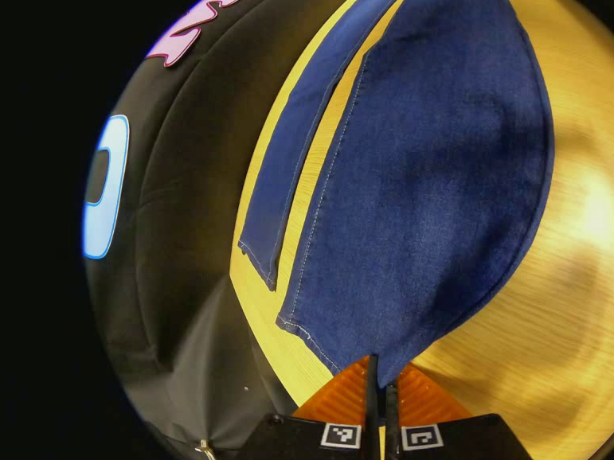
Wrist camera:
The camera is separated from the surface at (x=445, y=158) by 0.112 m.
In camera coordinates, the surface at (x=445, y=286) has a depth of 0.104 m.
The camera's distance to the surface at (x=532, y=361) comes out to 0.060 m.
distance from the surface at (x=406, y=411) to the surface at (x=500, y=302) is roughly 0.067 m
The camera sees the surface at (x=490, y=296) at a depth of 0.083 m.
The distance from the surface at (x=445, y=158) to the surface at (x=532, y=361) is 0.121 m.
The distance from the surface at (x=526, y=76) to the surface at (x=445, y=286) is 0.132 m.
